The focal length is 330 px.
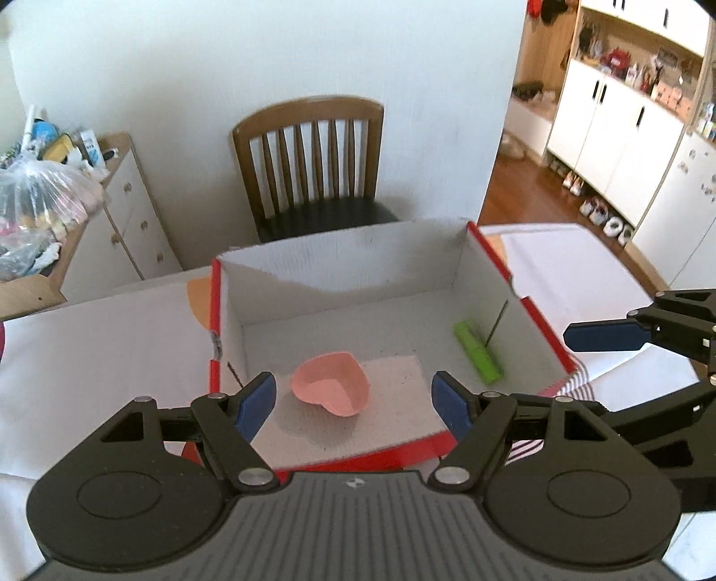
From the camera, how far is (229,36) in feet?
2.07

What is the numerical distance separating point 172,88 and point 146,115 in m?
0.11

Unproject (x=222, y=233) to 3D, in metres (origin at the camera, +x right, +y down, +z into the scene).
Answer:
(-0.470, -0.230, 1.114)

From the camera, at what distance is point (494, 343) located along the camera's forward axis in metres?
0.34

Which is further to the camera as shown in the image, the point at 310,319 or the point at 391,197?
the point at 391,197

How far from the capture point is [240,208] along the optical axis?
106.2 centimetres

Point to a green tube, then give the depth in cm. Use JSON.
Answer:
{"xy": [476, 352], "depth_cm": 34.3}

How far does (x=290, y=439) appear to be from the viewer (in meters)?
0.29

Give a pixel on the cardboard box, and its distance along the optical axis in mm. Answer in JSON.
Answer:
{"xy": [340, 264], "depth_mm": 354}

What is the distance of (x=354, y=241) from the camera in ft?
1.11

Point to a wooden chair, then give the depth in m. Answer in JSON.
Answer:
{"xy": [312, 164], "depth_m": 1.011}

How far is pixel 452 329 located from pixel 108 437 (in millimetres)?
364

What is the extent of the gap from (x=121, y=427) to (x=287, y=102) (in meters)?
0.95

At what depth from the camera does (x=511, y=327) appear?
0.997 feet

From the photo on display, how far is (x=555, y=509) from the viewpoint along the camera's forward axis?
4.1 centimetres

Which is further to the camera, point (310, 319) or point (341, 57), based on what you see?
point (341, 57)

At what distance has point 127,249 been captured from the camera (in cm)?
69.9

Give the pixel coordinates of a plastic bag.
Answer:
(40, 197)

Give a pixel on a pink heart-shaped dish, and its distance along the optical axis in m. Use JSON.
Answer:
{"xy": [331, 389], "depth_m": 0.318}

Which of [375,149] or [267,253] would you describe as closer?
[267,253]

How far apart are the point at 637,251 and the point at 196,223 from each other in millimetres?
2390

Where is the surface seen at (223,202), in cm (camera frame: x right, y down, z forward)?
(-43.4, -31.9, 102.3)
